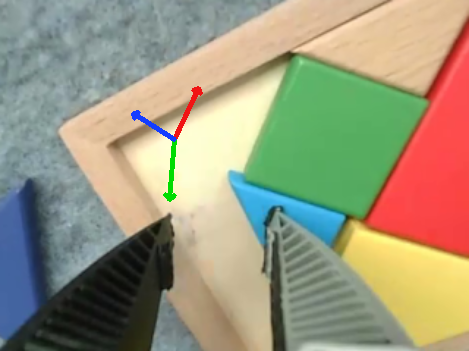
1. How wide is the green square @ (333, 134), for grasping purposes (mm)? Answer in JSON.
{"result_mm": 35}
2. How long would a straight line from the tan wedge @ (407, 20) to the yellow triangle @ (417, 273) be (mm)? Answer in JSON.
{"result_mm": 69}
